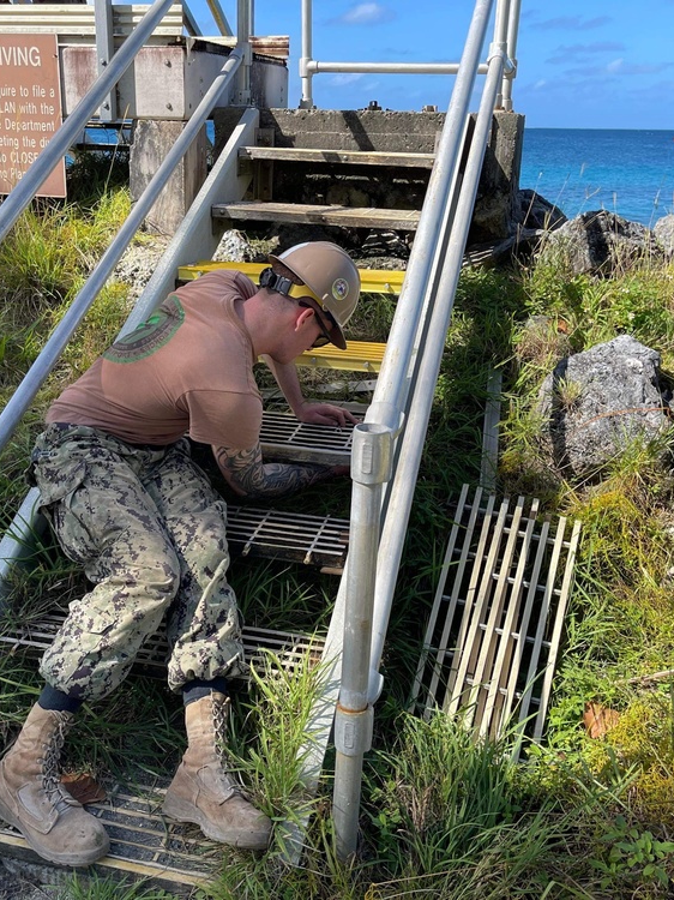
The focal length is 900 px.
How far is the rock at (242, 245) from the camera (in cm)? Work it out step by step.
Edges: (216, 247), (271, 247)
True size ≈ 29.0 cm
Size in the image = 271 − 216 = 55 px
Distance from the camera = focal length × true size / size in the image = 900 × 29.0 / 55 = 474.5 cm
